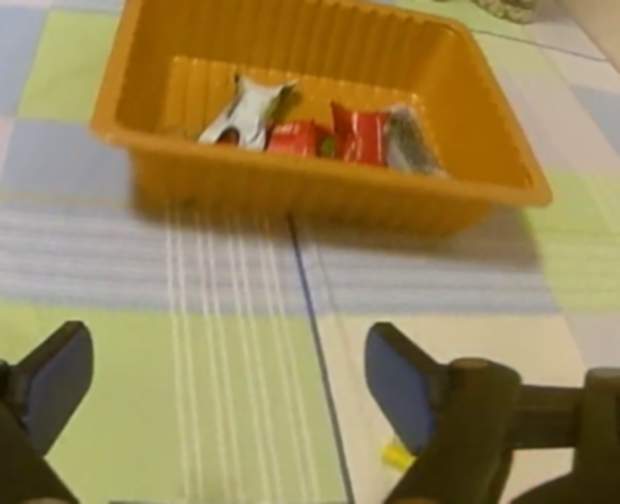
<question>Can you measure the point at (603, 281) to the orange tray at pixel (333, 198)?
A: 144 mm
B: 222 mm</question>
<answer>B</answer>
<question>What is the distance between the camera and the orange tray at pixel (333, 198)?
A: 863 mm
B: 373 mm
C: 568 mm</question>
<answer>B</answer>
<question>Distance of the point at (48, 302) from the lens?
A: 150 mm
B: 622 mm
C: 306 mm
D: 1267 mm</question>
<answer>C</answer>
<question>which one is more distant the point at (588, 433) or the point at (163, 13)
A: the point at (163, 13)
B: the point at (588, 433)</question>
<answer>A</answer>
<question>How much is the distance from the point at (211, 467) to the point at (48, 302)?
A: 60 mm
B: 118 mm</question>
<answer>B</answer>
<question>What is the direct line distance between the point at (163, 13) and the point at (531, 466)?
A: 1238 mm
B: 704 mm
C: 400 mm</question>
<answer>C</answer>
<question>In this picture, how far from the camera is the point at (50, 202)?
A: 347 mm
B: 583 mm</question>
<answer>A</answer>
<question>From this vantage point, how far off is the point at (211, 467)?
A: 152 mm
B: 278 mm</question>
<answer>B</answer>
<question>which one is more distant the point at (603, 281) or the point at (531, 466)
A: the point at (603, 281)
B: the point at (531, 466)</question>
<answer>A</answer>
